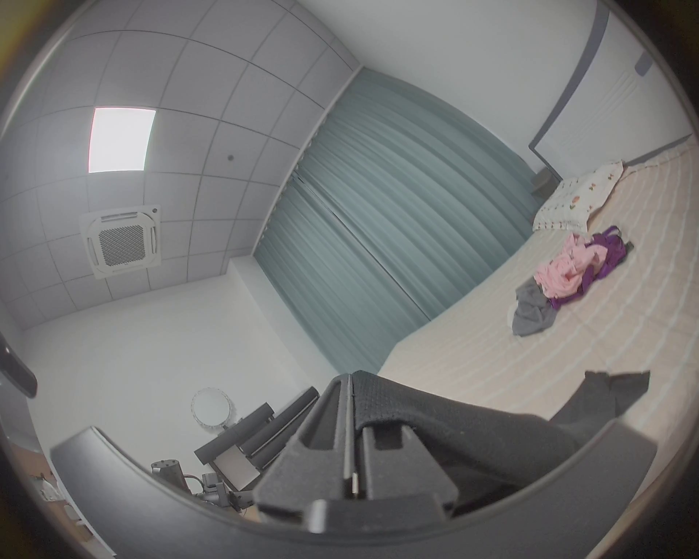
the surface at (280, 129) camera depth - 5.7 ft
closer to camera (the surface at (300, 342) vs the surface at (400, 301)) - the surface at (400, 301)
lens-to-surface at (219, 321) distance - 8.0 ft
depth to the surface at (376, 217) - 6.3 ft
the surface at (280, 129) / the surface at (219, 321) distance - 8.9 ft
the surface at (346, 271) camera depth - 7.4 ft
